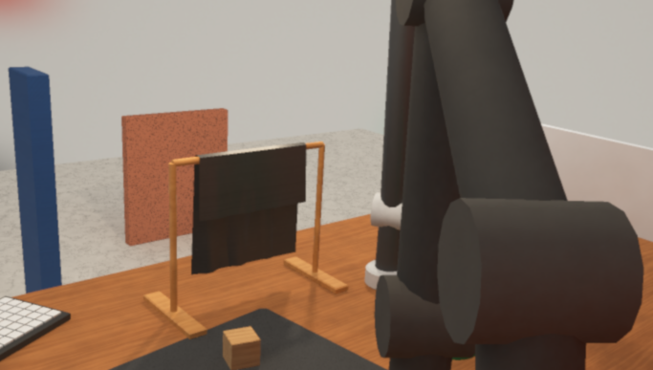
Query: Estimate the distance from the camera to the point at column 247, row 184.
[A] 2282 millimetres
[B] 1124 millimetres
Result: B
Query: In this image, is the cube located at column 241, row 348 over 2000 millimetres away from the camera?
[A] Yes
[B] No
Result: B
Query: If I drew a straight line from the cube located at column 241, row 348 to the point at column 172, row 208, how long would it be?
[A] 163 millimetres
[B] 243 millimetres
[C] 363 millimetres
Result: B
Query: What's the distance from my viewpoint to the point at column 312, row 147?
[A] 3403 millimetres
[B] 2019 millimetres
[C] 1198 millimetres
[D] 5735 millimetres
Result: C
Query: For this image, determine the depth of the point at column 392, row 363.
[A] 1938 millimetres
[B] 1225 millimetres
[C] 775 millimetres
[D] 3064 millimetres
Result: C
